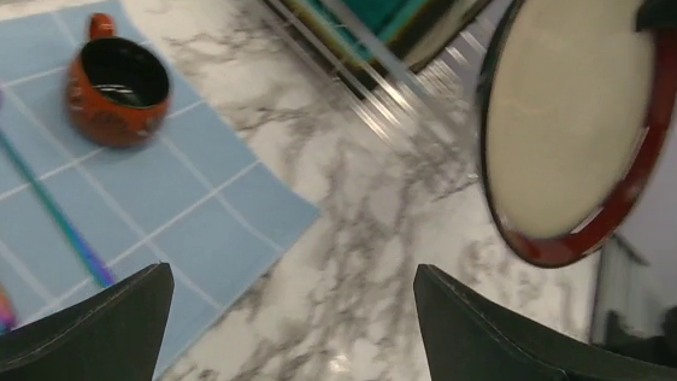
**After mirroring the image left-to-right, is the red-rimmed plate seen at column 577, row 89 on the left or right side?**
Left.

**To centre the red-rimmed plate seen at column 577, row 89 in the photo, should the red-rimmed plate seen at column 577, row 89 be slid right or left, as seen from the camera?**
Left.

